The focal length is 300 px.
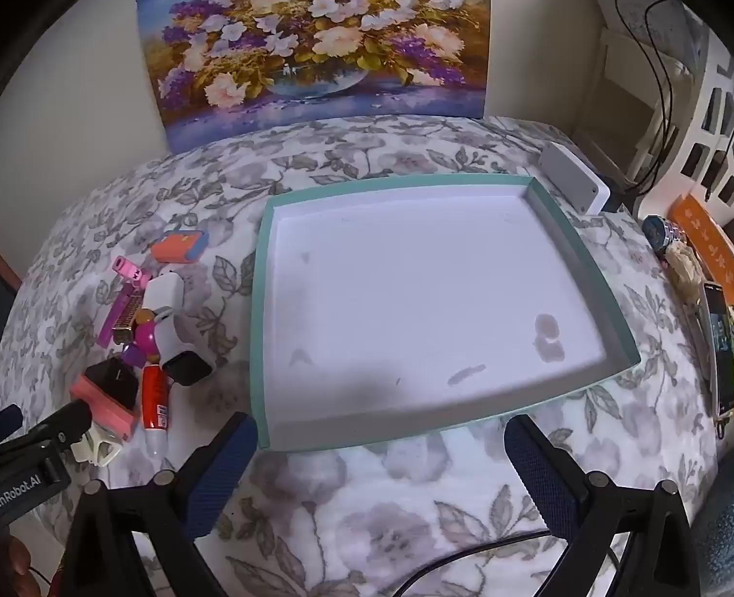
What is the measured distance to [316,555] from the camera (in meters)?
0.135

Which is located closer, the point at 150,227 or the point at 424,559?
the point at 424,559

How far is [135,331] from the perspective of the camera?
7.79 inches

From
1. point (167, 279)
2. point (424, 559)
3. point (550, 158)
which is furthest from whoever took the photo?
point (550, 158)

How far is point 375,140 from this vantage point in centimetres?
37.7

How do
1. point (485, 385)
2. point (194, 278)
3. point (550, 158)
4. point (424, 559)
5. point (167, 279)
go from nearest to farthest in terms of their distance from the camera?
1. point (424, 559)
2. point (485, 385)
3. point (167, 279)
4. point (194, 278)
5. point (550, 158)

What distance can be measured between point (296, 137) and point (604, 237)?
0.452 metres

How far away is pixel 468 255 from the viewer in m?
0.254

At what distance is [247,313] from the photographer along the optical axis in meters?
0.238

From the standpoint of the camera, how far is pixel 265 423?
0.170m

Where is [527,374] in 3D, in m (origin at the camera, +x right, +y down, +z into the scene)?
(0.119, 0.054, 0.193)

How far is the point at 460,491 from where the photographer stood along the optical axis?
0.506 feet

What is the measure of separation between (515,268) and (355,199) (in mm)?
168

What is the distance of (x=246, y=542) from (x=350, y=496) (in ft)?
0.278

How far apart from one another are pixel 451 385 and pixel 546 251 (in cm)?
17.3

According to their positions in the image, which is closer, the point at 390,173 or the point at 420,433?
the point at 420,433

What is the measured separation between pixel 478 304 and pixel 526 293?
4.8cm

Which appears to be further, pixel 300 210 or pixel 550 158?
pixel 550 158

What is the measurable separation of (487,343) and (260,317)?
0.554 feet

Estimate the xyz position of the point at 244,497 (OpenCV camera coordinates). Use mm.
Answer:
(-86, 132, 157)

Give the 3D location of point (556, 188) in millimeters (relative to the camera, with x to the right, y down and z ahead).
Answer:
(250, -154, 320)

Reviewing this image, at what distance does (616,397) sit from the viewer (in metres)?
0.173

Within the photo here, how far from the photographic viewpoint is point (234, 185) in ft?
1.132
